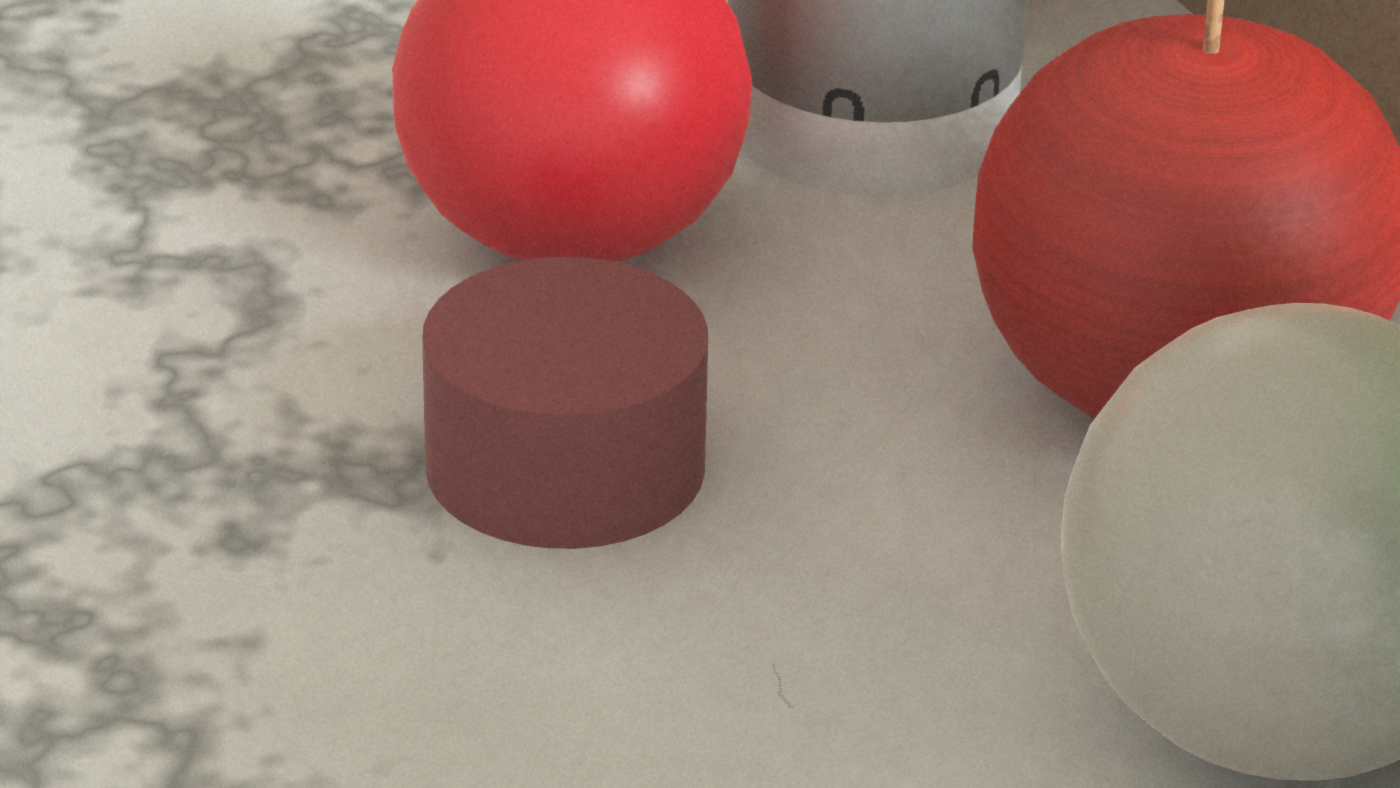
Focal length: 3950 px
Prompt: Please report the distance between the lens and the cylinder at (x=565, y=401).
A) 1.202 metres
B) 0.593 metres
Response: B

Prompt: Please report the distance between the lens and the surface at (x=825, y=34).
A) 0.676 metres
B) 2.126 metres
C) 3.771 metres
D) 1.199 metres
Response: A

Prompt: Please report the distance between the lens and the ball at (x=1250, y=541).
A) 1.706 metres
B) 0.522 metres
C) 0.944 metres
D) 3.083 metres
Response: B

Prompt: Please report the distance between the lens and the surface at (x=1336, y=394).
A) 0.860 metres
B) 0.527 metres
Response: B

Prompt: Please report the distance between the lens and the surface at (x=1295, y=492).
A) 0.277 metres
B) 0.521 metres
Response: B

Prompt: Please report the distance between the lens and the surface at (x=1215, y=336).
A) 0.786 metres
B) 1.139 metres
C) 1.651 metres
D) 0.542 metres
Response: D

Prompt: In this image, is the surface at (x=246, y=326) over 1 metre away from the camera?
A) Yes
B) No
Response: B

